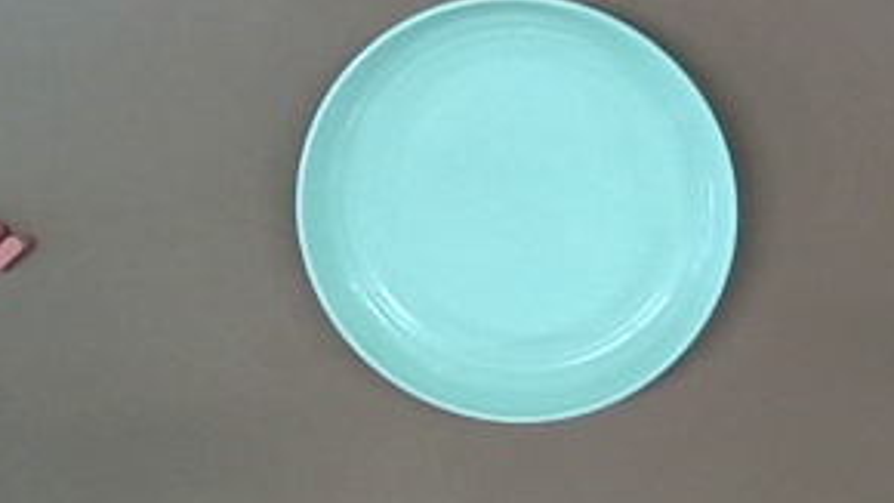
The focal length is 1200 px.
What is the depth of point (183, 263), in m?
0.575
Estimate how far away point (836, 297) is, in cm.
56.6
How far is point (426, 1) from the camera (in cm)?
54.4
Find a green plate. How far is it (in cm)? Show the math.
Location: (516, 211)
Endpoints: (294, 209), (738, 209)
Span in the image = 738 - 294 = 444 px
True span: about 20.1 cm
Depth = focal length * true span / span in the image = 1200 * 20.1 / 444 = 54.3 cm
